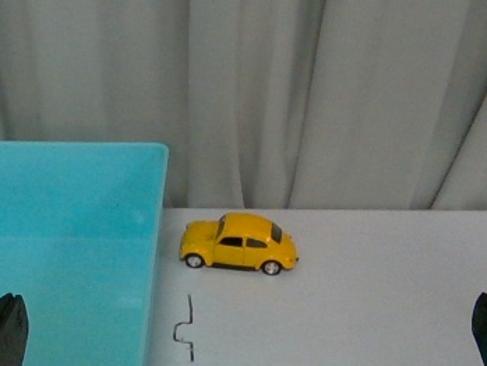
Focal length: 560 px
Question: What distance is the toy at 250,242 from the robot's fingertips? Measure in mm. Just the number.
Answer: 389

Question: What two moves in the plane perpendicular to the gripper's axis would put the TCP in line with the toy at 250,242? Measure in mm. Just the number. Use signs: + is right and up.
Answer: 43, -220

